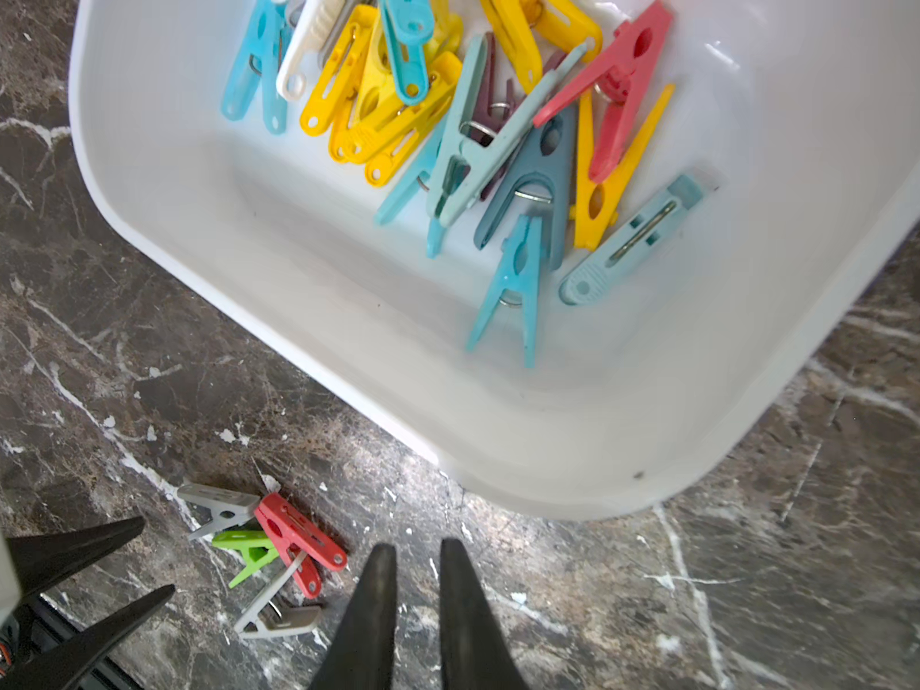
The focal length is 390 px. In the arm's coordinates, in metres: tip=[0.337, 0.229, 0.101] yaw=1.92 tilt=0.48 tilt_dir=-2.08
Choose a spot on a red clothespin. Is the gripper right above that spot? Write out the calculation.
Red clothespin: at (623, 68)
Where the gripper would land: (481, 440)
Gap right in the picture ≈ 0.048 m
Gap up in the picture ≈ 0.131 m
Picture right, in the arm's axes = (cos(yaw), sin(yaw)) = (cos(1.92), sin(1.92)) = (-0.342, 0.940)
Picture up, in the arm's axes = (-sin(yaw), cos(yaw)) = (-0.940, -0.342)
Move = gap right × picture right + gap up × picture up = 0.048 × (-0.342, 0.940) + 0.131 × (-0.940, -0.342) = (-0.140, 0.000) m
Goal = tip + move = (0.337, 0.229) + (-0.140, 0.000) = (0.197, 0.229) m
Length of the move = √((-0.140)² + 0.000²) = 0.140 m
Lined up (within 0.02 m)? 0.140 ≥ 0.02, so no
